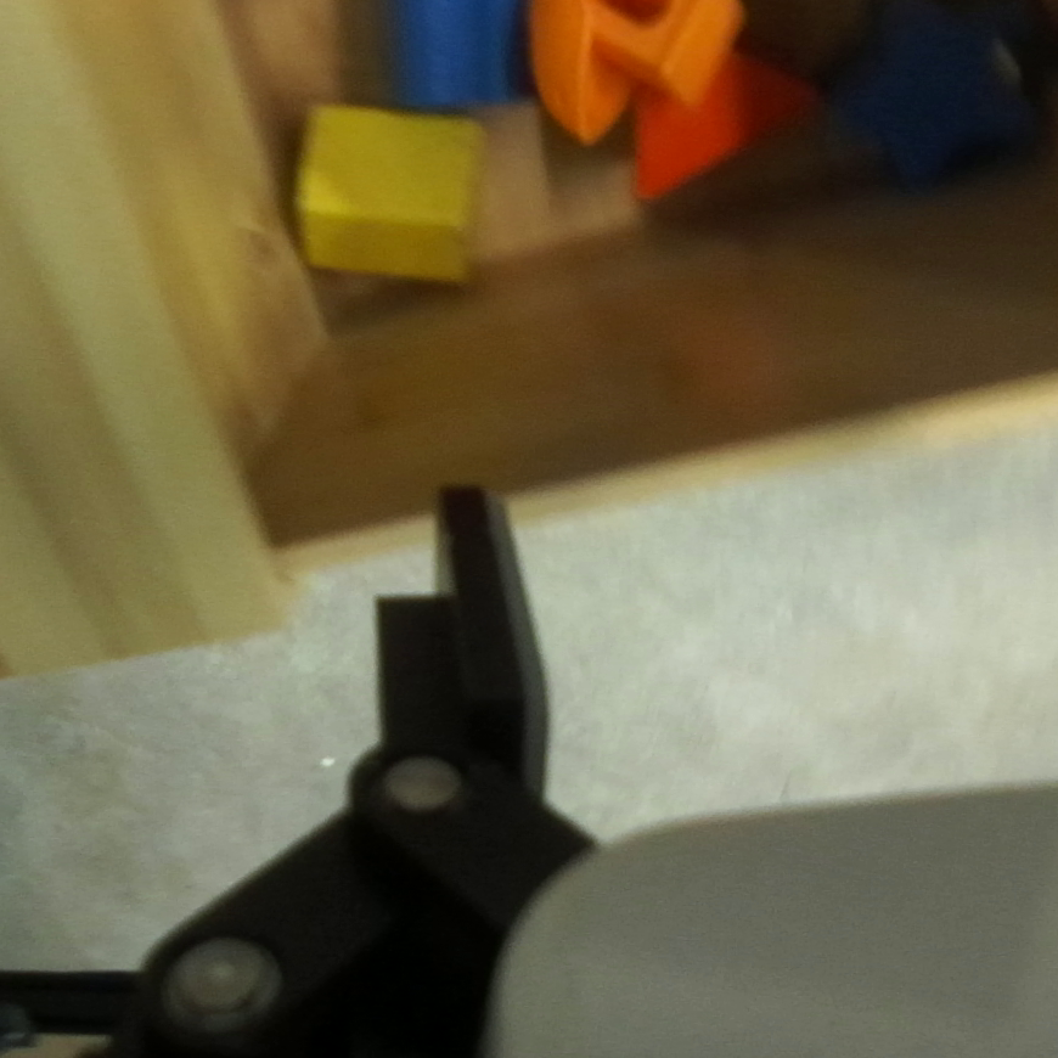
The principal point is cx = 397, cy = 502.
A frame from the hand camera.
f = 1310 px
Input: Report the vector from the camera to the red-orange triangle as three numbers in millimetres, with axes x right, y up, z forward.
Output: 72, 88, 297
